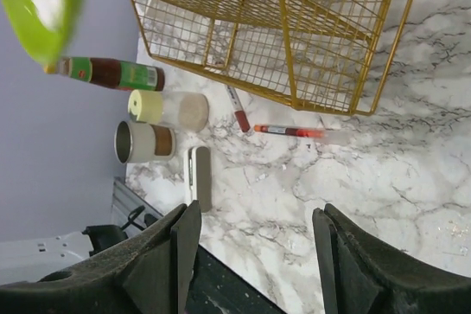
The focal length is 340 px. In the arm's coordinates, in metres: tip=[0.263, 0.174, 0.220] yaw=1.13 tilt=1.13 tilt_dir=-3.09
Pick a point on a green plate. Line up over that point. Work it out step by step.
Green plate: pixel (42, 43)
Where the gripper would land: (437, 194)
Error right in the picture ≈ -0.093 m
Error up in the picture ≈ 0.087 m
Picture right, in the arm's axes = (cos(yaw), sin(yaw)) = (cos(1.13), sin(1.13)) = (0.427, 0.904)
Picture up, in the arm's axes = (-sin(yaw), cos(yaw)) = (-0.904, 0.427)
Move = error right · picture right + error up · picture up = -0.093 · (0.427, 0.904) + 0.087 · (-0.904, 0.427) = (-0.118, -0.047) m
New position = tip + move = (0.263, 0.174) + (-0.118, -0.047) = (0.145, 0.127) m
Distance to move = √((-0.118)² + (-0.047)²) = 0.127 m
Lined up before the move (within 0.02 m)? 0.127 ≥ 0.02, so no
